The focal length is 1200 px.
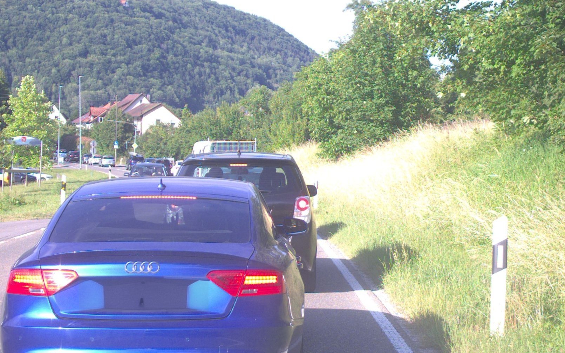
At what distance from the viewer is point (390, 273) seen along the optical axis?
608 inches

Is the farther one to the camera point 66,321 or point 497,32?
point 497,32

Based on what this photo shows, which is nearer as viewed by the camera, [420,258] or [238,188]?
[238,188]

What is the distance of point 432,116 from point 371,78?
4354mm

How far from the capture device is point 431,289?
12.4 m

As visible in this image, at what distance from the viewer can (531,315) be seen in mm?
10136

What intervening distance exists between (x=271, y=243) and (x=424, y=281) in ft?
23.2

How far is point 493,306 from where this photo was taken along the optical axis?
11.1 meters

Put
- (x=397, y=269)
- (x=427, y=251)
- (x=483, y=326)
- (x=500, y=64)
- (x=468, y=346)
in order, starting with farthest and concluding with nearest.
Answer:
(x=500, y=64)
(x=427, y=251)
(x=397, y=269)
(x=483, y=326)
(x=468, y=346)

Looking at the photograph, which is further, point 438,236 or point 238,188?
point 438,236

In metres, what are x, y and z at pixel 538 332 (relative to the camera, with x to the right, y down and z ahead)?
(2.11, 1.28, 9.87)

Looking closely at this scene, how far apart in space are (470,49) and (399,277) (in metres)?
14.6

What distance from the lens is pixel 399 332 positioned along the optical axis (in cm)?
1073

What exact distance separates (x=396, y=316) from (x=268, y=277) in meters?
5.43

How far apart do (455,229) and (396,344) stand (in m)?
11.4

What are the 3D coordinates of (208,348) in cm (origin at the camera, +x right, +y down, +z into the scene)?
(-40, 92, 648)

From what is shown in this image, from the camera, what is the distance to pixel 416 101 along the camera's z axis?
57.4m

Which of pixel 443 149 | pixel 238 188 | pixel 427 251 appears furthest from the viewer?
pixel 443 149

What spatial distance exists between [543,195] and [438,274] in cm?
790

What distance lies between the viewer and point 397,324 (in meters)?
11.3

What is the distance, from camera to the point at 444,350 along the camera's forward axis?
381 inches

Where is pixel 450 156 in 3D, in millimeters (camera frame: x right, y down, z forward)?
(5372, -645, 38340)

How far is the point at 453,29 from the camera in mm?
26288
